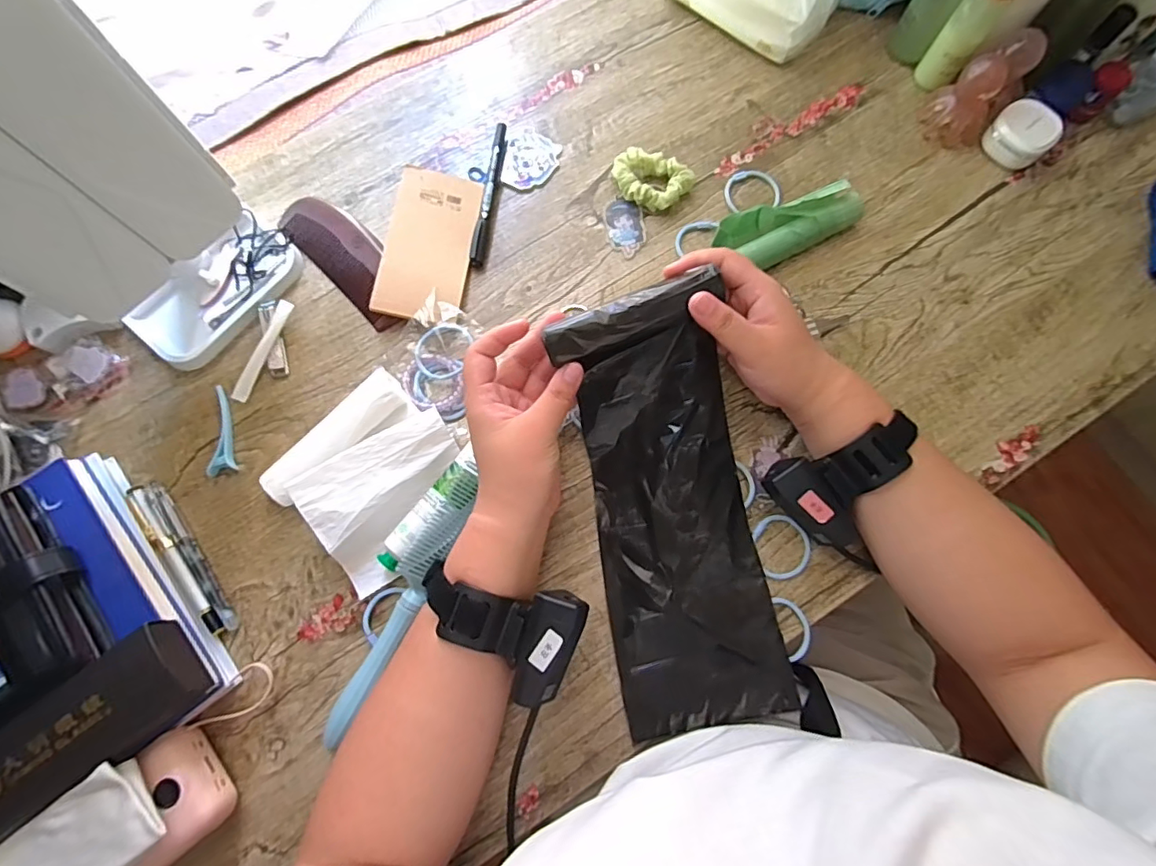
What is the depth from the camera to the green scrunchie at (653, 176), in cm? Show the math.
Edges: (615, 157), (683, 198)
Real span across the line of sight ≈ 7.0 cm
Apparent span = √((683 − 615)² + (198 − 157)²) = 79 px
Focal length ≈ 540 px
Depth = focal length × real span / apparent span = 540 × 7.0 / 79 = 47.8 cm
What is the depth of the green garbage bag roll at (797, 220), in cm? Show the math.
Edges: (712, 246), (862, 200)
Real span across the line of sight ≈ 13.2 cm
Apparent span = √((862 − 712)² + (246 − 200)²) = 157 px
Depth = focal length × real span / apparent span = 540 × 13.2 / 157 = 45.4 cm
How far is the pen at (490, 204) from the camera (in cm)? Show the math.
Edges: (502, 122), (474, 269)
Real span across the line of sight ≈ 13.2 cm
Apparent span = √((502 − 474)² + (269 − 122)²) = 150 px
Depth = focal length × real span / apparent span = 540 × 13.2 / 150 = 47.5 cm
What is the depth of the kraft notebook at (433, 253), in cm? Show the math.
Edges: (440, 172), (406, 319)
Real span across the line of sight ≈ 12.8 cm
Apparent span = √((440 − 406)² + (319 − 172)²) = 151 px
Depth = focal length × real span / apparent span = 540 × 12.8 / 151 = 45.8 cm
